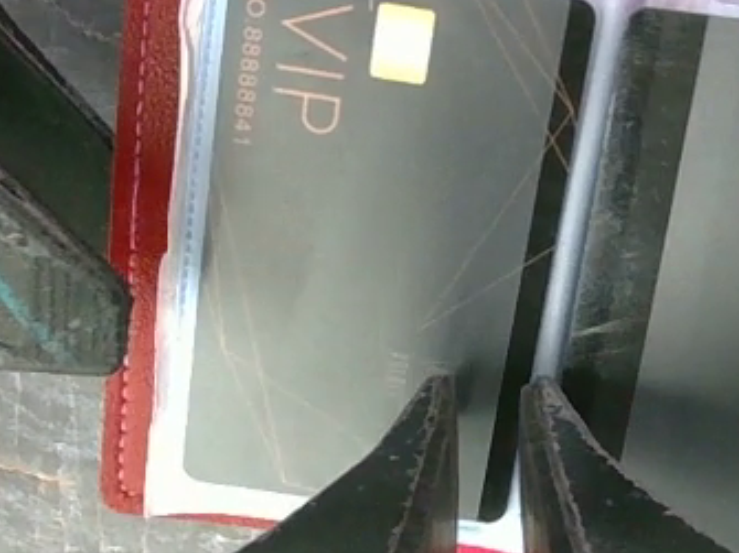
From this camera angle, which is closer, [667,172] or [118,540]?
[667,172]

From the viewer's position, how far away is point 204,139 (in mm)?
168

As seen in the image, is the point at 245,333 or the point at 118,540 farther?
the point at 118,540

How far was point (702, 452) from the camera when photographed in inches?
5.67

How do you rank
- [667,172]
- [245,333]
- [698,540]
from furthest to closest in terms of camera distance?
[245,333], [667,172], [698,540]

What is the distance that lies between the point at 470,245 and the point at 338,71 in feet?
0.118

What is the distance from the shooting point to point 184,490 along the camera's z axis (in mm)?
182

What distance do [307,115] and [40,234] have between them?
52 mm

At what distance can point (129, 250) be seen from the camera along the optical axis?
0.176 metres

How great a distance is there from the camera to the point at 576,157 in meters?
0.146

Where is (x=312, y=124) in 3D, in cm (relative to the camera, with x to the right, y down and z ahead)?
(-0.9, -2.5, 16.1)

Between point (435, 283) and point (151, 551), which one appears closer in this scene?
point (435, 283)

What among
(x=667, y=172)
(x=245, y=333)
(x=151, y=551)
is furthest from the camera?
(x=151, y=551)

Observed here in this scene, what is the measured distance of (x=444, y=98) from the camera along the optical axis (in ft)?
0.501

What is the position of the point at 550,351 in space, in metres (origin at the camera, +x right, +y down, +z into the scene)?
(0.029, 0.012, 0.151)

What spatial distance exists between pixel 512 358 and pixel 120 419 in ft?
0.249

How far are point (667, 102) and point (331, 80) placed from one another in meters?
0.054

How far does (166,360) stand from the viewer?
17.6 cm

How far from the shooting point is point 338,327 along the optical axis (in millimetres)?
164

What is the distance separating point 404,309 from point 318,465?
0.033 m

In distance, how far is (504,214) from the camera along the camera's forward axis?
151 millimetres

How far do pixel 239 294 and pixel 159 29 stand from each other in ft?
0.155

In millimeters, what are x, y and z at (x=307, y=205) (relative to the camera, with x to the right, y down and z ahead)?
(-10, -12, 163)
